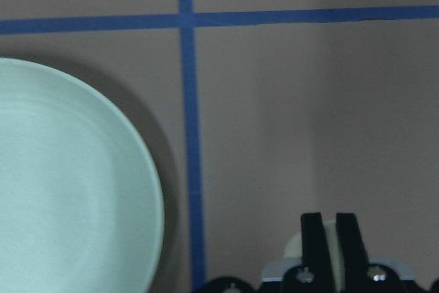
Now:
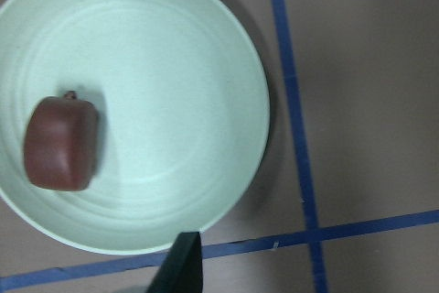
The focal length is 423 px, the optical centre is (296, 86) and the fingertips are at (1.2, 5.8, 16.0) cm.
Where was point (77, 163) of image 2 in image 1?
out of view
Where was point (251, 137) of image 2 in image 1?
[139, 264]
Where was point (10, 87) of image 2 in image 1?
out of view
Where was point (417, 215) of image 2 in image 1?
out of view
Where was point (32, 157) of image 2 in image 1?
out of view
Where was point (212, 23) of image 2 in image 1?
[111, 132]
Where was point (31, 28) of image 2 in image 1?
out of view
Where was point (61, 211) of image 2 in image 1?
out of view
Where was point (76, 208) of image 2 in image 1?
out of view
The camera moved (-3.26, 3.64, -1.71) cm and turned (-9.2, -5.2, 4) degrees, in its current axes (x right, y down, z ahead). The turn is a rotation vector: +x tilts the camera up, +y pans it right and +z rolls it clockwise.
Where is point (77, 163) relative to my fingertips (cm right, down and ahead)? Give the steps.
Match in image 1: out of view, so can't triangulate
Depth ≈ 27.2 cm
Right of the camera = (x - centre x) * depth / focal length = (77 - 296) * 27.2 / 423 = -14.1 cm
Down from the camera = (y - centre y) * depth / focal length = (163 - 86) * 27.2 / 423 = 5.0 cm
From the fingertips = (right, down, depth) - fingertips = (-14.1, 5.0, 27.2) - (1.2, 5.8, 16.0) = (-15.3, -0.8, 11.2) cm
Is that point where the fingertips would close? no
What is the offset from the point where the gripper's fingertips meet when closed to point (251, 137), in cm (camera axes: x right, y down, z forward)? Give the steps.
Match in image 1: (139, 264)
Lens distortion: small
Corrected for the turn = (139, 264) rotated by (9.2, 5.2, -4) degrees = (198, 193)
Parallax in y = 193 - 137 = 56 px
Pixels from centre = 193 - 86 = 107 px
Depth = (focal length * move down - pixels from centre * move ahead) / parallax = (423 * 3.64 - 107 * (-1.71)) / 56 = (1539.72 - (-182.97)) / 56 = 1722.69 / 56 = 30.8 cm
Right of the camera = (x - centre x) * depth / focal length = (251 - 296) * 30.8 / 423 = -3.3 cm
Down from the camera = (y - centre y) * depth / focal length = (137 - 86) * 30.8 / 423 = 3.7 cm
From the fingertips = (right, down, depth) - fingertips = (-3.3, 3.7, 30.8) - (1.2, 5.8, 16.0) = (-4.5, -2.1, 14.8) cm
Is that point where the fingertips would close? no
